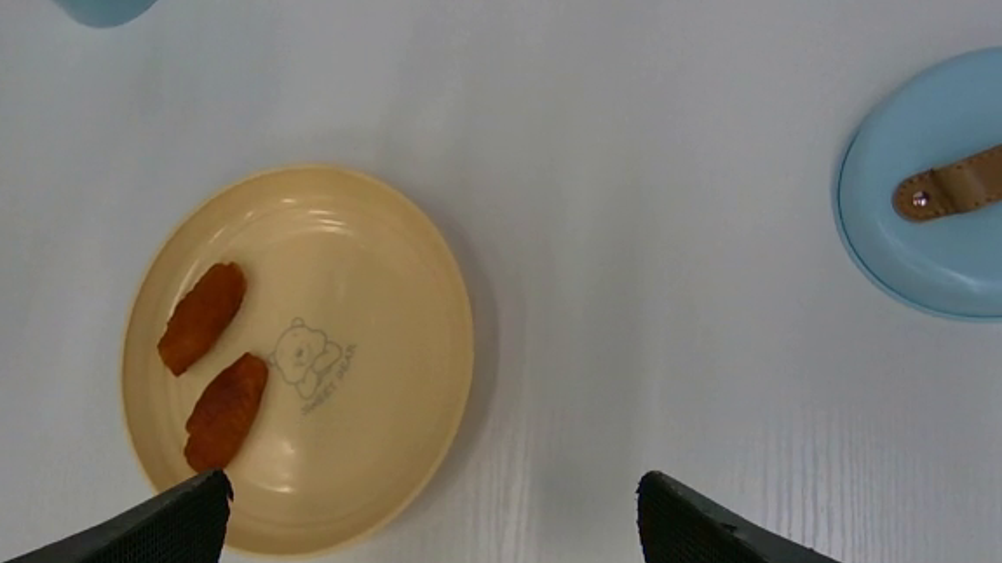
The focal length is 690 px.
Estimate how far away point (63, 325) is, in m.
0.417
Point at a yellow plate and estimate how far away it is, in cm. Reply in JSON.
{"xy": [358, 311], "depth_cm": 35.3}
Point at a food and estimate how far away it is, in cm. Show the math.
Position in the image: (206, 311)
Edges: (166, 365), (238, 266)
Span in pixels = sqrt((238 - 166)^2 + (365 - 266)^2) = 122 px
Physical span: about 6.6 cm
Depth = focal length * physical span / span in pixels = 690 * 6.6 / 122 = 37.3 cm
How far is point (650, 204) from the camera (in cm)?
31.9
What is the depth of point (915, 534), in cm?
27.2
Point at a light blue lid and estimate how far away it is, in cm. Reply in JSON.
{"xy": [941, 265], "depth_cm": 26.1}
